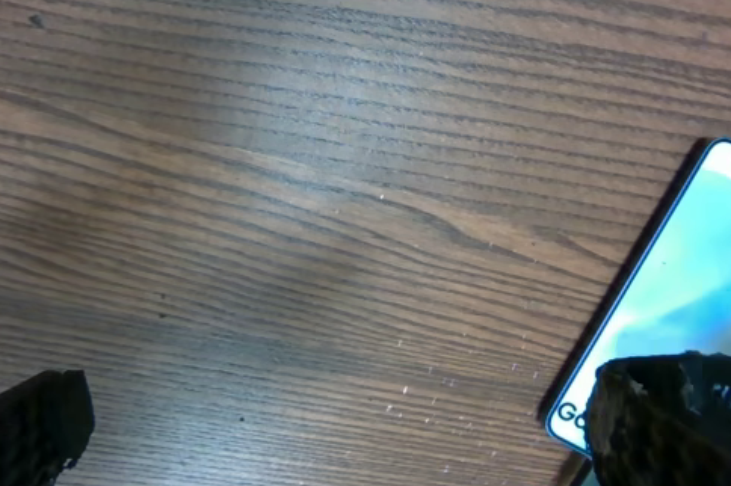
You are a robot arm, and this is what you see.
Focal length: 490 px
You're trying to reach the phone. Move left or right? right
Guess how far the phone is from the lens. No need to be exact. 9 in
